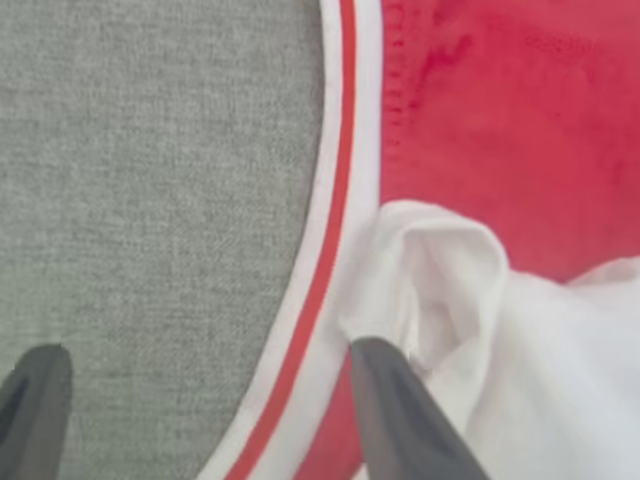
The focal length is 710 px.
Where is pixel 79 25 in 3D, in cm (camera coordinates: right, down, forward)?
(-5.8, -5.1, 17.0)

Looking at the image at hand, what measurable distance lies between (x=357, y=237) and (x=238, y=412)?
0.05 metres

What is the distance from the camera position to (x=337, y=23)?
175mm

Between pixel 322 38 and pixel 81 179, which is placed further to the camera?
pixel 322 38

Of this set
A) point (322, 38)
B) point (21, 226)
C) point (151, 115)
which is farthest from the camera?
point (322, 38)

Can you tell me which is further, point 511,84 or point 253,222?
point 511,84

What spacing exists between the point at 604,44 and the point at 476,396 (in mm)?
106

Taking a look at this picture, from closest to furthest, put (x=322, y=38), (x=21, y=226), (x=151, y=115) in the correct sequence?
(x=21, y=226), (x=151, y=115), (x=322, y=38)

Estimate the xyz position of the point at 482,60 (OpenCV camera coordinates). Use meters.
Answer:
(0.039, -0.044, 0.184)

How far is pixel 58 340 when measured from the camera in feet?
0.44

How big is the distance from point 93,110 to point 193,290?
0.05 m

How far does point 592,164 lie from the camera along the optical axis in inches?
6.99

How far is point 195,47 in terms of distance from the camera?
6.88 inches

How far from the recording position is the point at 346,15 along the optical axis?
0.17 m

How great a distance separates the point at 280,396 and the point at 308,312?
19 millimetres

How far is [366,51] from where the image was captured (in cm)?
17.5

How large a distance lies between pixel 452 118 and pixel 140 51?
7.6 cm

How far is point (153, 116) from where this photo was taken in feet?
0.53

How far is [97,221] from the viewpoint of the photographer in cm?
14.8

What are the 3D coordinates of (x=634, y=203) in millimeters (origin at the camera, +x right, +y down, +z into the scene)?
(73, -8, 174)

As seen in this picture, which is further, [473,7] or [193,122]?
[473,7]

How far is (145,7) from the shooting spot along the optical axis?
0.18 meters

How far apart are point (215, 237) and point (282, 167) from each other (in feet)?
0.08
